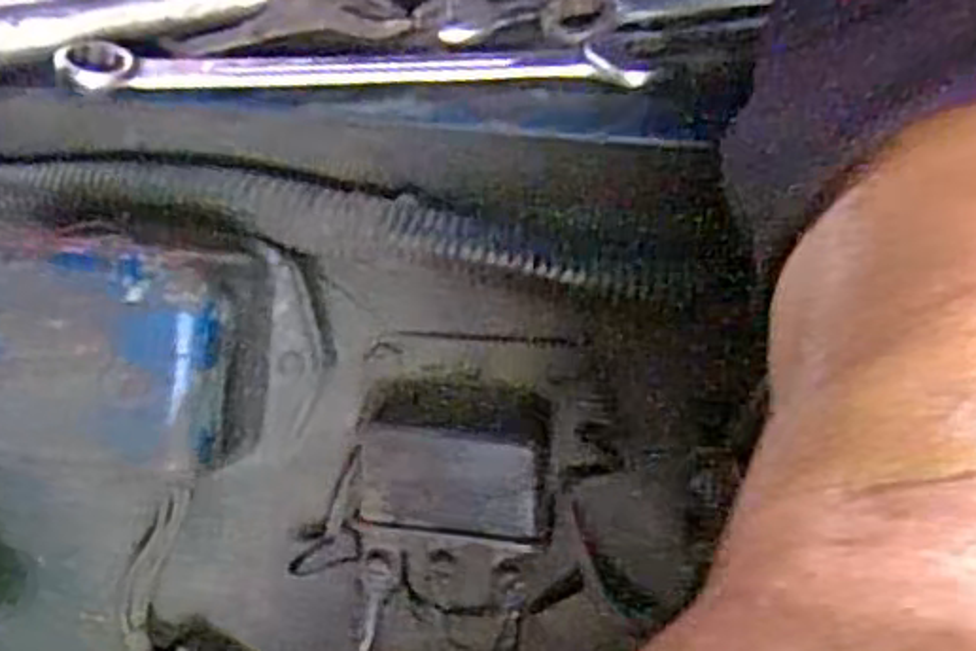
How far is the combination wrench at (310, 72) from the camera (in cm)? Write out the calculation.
Opposite edges: (52, 65), (651, 68)
Physical span across the view ≈ 16.9 cm
Span in pixels = √((651 − 52)² + (68 − 65)²) = 599 px
Focal length ≈ 1060 px
Distance from the camera = focal length × physical span / span in pixels = 1060 × 16.9 / 599 = 29.9 cm
